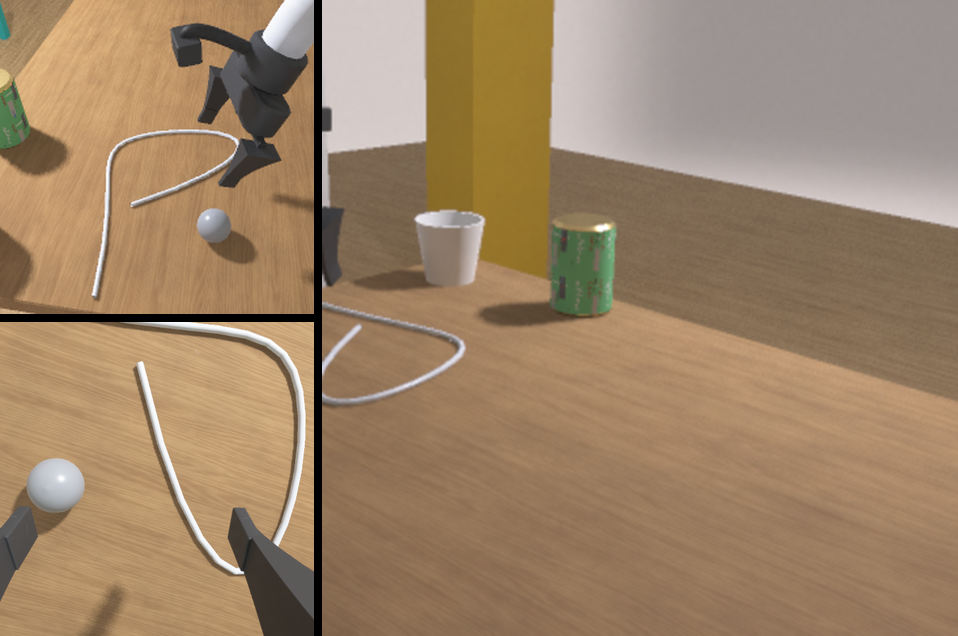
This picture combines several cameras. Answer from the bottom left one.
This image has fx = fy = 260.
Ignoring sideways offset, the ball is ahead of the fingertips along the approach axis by 5 cm.
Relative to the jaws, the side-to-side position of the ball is 6 cm to the left.
